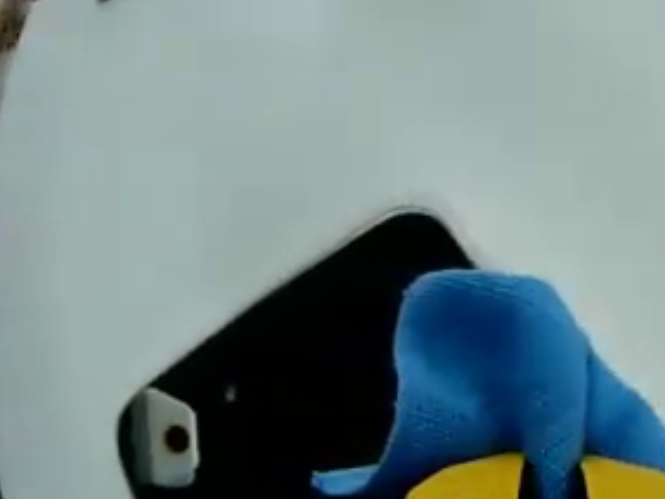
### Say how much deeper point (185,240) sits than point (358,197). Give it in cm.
2.9 centimetres

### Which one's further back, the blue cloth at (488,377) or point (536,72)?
Point (536,72)

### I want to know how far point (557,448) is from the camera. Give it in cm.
9.5 centimetres

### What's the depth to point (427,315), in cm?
12.5 centimetres

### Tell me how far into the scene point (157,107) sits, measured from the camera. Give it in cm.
25.6 centimetres

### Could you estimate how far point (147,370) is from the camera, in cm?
19.2 centimetres

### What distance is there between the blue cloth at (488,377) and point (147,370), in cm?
14.0 centimetres

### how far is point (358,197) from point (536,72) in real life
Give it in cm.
8.2 centimetres

